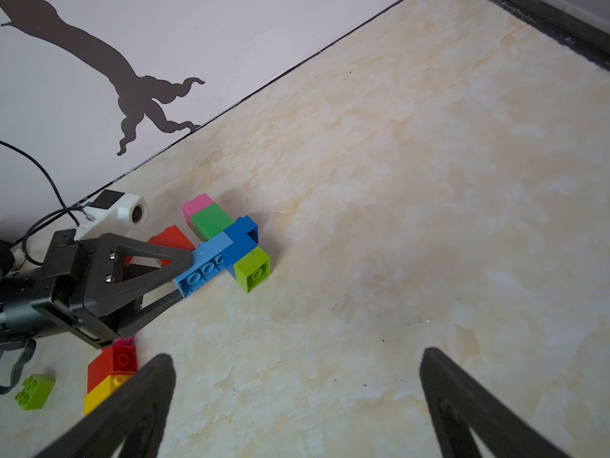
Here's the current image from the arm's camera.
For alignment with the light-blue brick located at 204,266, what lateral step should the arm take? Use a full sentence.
Lining my fingers up with the light-blue brick located at 204,266 takes a sideways move of 0.094 meters left.

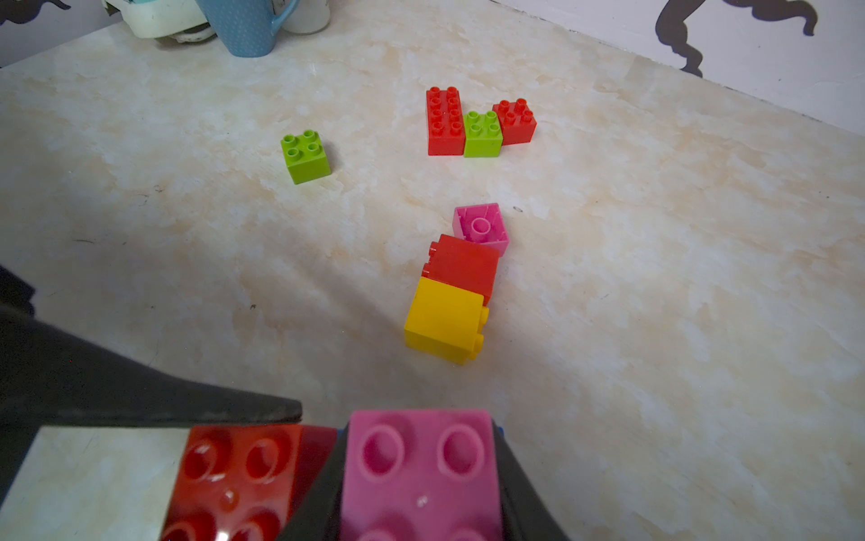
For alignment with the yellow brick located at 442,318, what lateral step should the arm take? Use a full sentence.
Lining my fingers up with the yellow brick located at 442,318 takes a sideways move of 0.011 meters right.

